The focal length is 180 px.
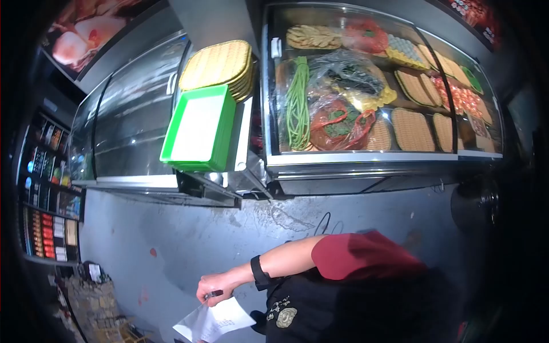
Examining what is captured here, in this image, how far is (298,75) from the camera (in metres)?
0.729

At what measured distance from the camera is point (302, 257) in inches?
13.43

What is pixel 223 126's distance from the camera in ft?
1.801

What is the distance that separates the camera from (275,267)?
0.350 metres

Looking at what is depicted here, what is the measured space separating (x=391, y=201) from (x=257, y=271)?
136.8 centimetres

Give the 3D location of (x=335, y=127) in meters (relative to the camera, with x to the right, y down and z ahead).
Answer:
(0.232, -0.178, 0.662)

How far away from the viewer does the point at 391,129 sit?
78.2 centimetres

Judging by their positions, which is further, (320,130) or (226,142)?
(320,130)

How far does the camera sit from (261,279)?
1.219 feet

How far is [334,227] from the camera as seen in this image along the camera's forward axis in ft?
4.416

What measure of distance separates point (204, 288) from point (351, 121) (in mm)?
752

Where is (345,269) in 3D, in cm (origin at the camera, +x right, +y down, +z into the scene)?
(10.3, 14.7, 22.1)

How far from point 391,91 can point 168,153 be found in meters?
1.003

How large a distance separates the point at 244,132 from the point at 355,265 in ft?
1.878

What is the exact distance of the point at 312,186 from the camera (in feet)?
4.636

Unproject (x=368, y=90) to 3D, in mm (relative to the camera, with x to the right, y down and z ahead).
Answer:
(406, -366, 643)

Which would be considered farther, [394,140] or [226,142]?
[394,140]

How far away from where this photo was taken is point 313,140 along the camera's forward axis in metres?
0.720

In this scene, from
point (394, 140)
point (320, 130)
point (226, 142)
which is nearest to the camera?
point (226, 142)

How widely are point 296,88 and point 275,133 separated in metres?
0.273

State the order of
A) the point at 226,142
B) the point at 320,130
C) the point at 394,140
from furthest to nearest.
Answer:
the point at 394,140, the point at 320,130, the point at 226,142

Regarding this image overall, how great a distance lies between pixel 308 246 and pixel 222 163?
0.389 metres
